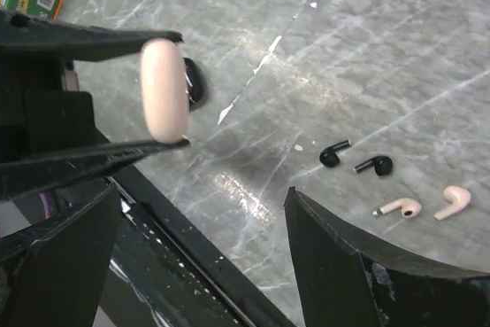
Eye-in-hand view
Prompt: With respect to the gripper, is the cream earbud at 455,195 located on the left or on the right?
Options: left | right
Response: right

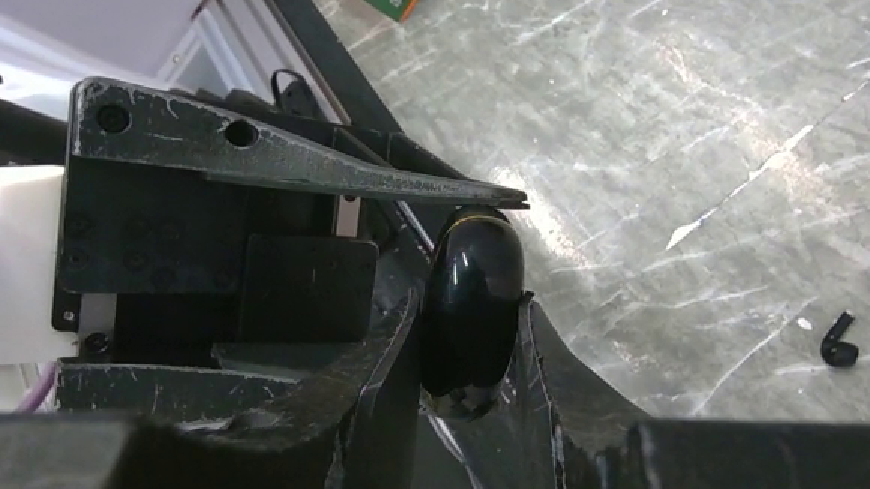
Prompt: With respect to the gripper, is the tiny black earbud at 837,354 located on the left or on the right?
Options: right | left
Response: right

